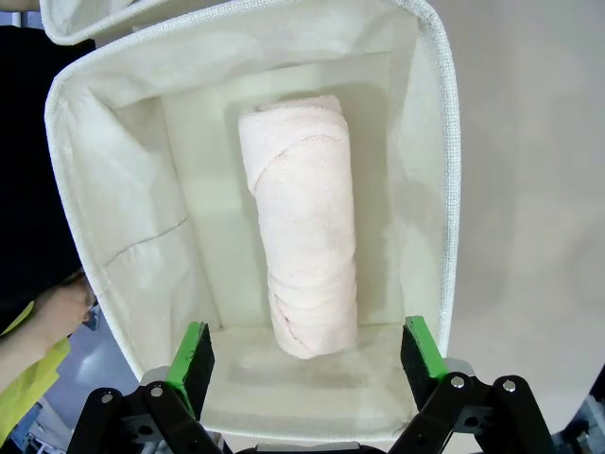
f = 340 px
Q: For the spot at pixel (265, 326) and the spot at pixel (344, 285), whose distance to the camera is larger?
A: the spot at pixel (265, 326)
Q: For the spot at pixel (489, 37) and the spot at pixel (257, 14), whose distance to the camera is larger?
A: the spot at pixel (489, 37)
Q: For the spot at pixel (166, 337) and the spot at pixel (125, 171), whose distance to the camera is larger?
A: the spot at pixel (166, 337)
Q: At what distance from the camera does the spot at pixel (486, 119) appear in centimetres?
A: 24 centimeters
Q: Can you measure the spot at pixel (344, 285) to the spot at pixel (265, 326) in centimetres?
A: 13 centimeters
